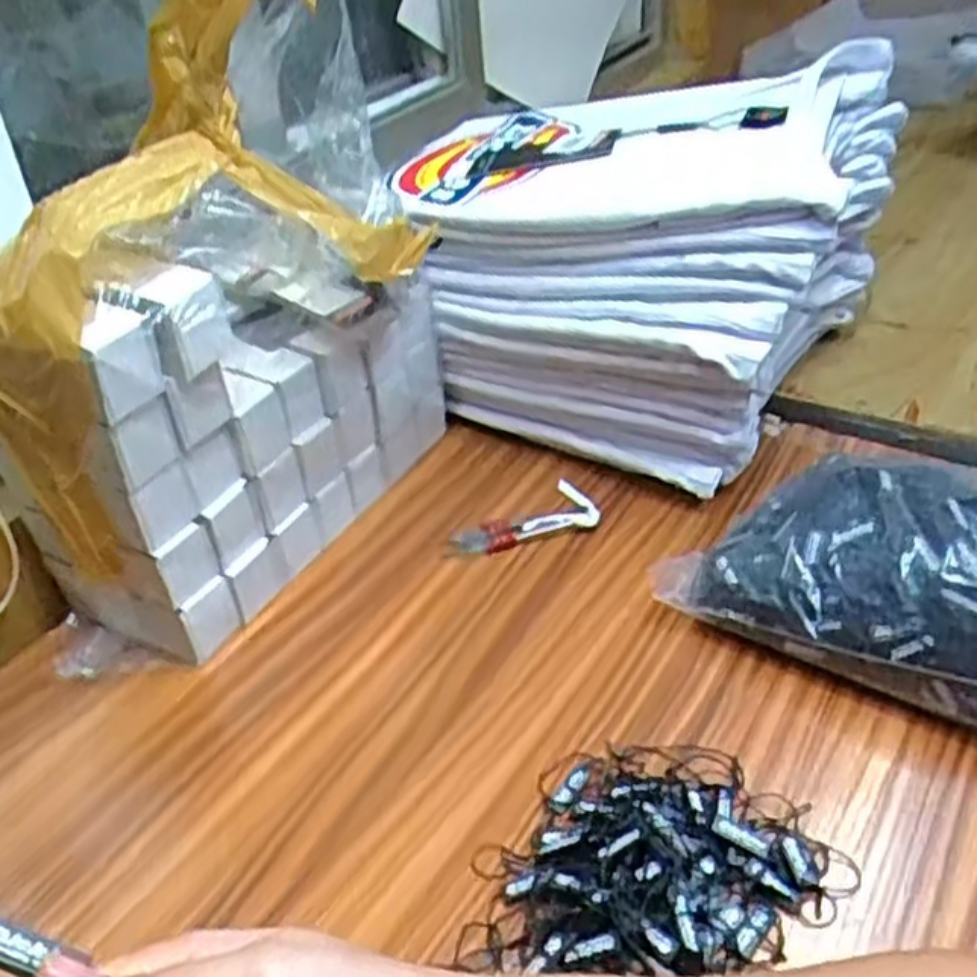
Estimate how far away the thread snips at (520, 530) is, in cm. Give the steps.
Opposite edges: (447, 544), (598, 507)
Actual size ≈ 10.6 cm
Size in pixels = √((598 − 447)² + (544 − 507)²) = 155 px
Focal length ≈ 990 px
Distance = focal length × actual size ÷ size in pixels = 990 × 10.6 ÷ 155 = 67.7 cm
